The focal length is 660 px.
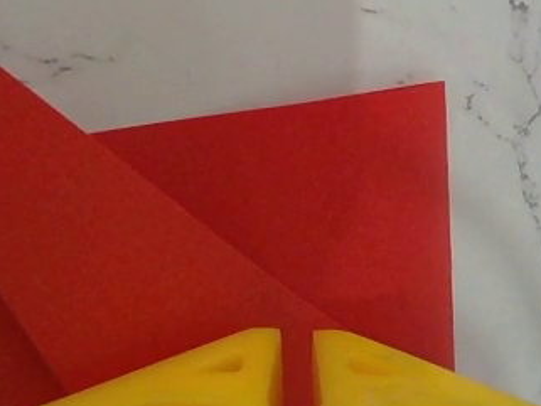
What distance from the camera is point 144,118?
0.08 m

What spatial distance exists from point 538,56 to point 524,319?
0.06 metres

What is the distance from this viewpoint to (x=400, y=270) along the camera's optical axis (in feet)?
0.36

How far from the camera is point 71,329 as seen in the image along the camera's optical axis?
7.5cm

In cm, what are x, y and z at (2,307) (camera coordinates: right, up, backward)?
(-2.8, -1.1, -7.1)

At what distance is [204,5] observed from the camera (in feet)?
0.28

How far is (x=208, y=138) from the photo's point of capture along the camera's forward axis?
86 mm

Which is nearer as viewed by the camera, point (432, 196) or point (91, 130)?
point (91, 130)

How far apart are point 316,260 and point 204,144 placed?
2.6 centimetres

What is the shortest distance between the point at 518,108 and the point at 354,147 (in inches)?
1.97

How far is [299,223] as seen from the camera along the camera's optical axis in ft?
0.32

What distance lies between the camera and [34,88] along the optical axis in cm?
7.2

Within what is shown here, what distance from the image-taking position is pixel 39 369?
0.07 m

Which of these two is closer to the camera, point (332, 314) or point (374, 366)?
point (374, 366)

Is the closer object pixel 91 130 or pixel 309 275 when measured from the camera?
pixel 91 130

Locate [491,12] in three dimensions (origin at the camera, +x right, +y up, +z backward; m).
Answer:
(0.042, 0.036, -0.122)

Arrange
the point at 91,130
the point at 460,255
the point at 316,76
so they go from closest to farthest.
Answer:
1. the point at 91,130
2. the point at 316,76
3. the point at 460,255

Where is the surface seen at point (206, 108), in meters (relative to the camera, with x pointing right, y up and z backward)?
(-0.008, 0.012, -0.086)

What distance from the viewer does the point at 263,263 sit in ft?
0.30

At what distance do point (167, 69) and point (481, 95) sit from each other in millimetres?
68

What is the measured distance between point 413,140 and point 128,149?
0.167ft

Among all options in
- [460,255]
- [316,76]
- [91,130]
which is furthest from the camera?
[460,255]
